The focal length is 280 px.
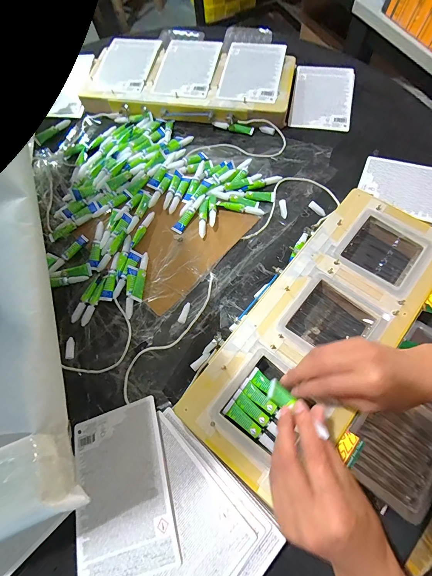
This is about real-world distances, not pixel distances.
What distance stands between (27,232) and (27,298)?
0.271ft

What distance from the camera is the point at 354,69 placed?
58.6 cm

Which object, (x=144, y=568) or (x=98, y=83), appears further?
(x=98, y=83)

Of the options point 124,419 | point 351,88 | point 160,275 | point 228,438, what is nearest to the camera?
point 228,438

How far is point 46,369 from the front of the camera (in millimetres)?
264

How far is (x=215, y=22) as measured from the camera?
6.528 ft

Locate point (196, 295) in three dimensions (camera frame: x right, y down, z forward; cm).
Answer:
(-3.1, 1.1, 43.5)

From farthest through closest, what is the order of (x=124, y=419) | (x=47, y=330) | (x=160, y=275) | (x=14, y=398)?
(x=160, y=275) > (x=124, y=419) > (x=47, y=330) > (x=14, y=398)

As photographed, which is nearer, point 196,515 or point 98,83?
point 196,515

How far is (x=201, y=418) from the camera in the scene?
337 mm

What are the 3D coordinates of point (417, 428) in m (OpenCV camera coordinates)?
(0.238, 0.166, 0.334)

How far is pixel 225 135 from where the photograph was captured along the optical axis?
0.562 m

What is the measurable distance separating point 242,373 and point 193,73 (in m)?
0.588

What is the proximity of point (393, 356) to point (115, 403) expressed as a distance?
0.338 metres

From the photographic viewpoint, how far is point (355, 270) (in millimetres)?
396

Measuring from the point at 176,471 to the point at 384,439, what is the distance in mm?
246

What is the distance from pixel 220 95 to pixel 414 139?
1.258 ft

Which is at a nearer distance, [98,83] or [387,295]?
[387,295]

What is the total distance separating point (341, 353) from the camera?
27.9 centimetres

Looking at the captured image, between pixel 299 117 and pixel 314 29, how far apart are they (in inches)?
44.76

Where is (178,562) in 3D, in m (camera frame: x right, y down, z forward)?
(-0.037, 0.273, 0.281)

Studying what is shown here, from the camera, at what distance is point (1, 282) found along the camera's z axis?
275 millimetres

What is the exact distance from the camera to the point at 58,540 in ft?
1.091
